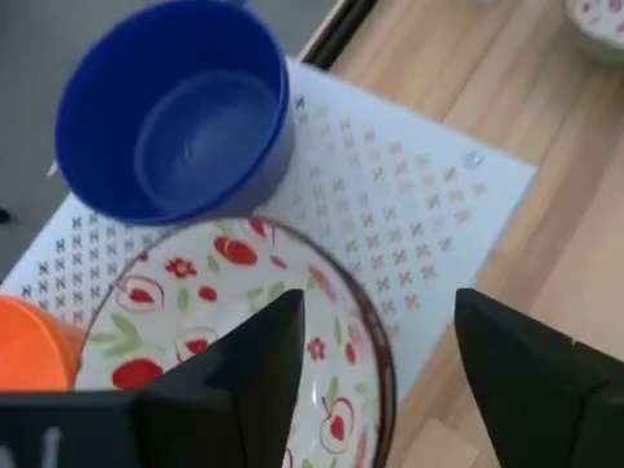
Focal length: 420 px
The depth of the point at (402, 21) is 41.8 cm.
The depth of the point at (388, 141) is 21.9 cm.
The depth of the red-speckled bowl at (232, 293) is 19.2 cm.
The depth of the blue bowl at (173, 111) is 25.6 cm.
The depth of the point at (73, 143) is 21.9 cm.
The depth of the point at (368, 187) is 21.5 cm.
